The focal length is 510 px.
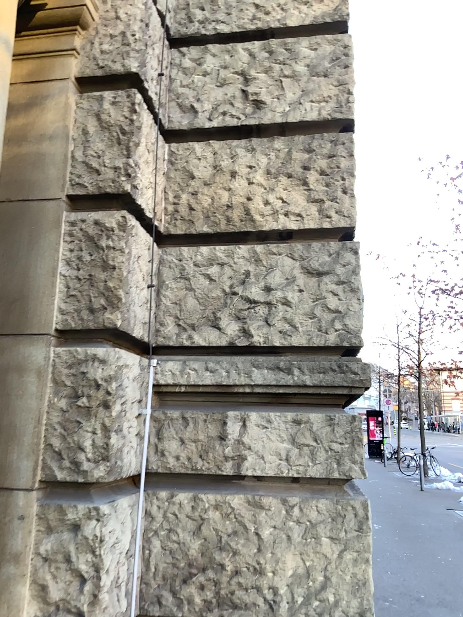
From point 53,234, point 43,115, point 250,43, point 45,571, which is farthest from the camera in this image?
point 250,43

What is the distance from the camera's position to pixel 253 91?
2387 mm

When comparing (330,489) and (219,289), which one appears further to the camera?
(219,289)

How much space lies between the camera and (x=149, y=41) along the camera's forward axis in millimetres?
2309

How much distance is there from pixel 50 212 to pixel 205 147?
0.81 meters

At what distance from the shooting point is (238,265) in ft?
7.20

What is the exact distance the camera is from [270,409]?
202cm

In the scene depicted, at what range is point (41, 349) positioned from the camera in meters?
1.78

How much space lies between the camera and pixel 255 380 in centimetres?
205

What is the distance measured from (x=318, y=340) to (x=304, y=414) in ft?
1.00

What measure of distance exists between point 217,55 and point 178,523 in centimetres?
210

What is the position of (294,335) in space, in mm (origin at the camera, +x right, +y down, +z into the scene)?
(260, 135, 2090)

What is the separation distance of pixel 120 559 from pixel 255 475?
0.58 metres

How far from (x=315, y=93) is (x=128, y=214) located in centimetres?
107

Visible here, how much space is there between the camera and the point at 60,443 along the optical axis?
5.59 ft

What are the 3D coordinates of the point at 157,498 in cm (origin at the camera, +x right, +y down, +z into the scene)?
(-29, 77, 200)

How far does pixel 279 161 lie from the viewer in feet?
7.45

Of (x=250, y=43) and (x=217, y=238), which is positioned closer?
(x=217, y=238)

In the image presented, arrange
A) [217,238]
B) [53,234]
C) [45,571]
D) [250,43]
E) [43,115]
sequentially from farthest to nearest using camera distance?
1. [250,43]
2. [217,238]
3. [43,115]
4. [53,234]
5. [45,571]

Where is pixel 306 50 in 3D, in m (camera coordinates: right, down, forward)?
(0.36, -1.18, 2.40)

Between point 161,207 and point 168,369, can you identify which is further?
point 161,207

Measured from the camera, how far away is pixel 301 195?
2215mm

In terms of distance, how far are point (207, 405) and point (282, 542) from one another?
0.58m
